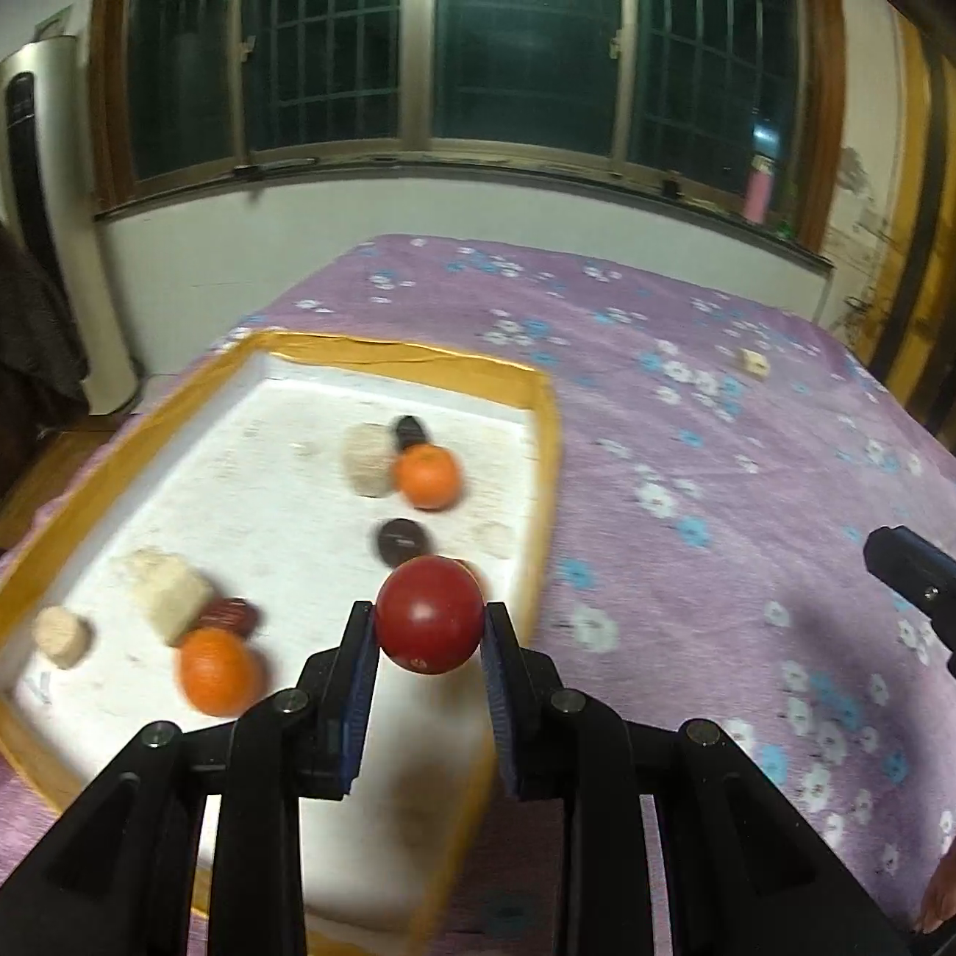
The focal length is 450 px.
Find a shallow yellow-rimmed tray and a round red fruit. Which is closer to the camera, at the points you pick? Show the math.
Shallow yellow-rimmed tray: at (547, 440), depth ≈ 22.3 cm
Round red fruit: at (429, 614), depth ≈ 10.4 cm
Comparison: 10.4 < 22.3
Closer to the camera: round red fruit
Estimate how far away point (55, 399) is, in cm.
68.5
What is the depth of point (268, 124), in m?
1.105
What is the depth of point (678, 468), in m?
0.264
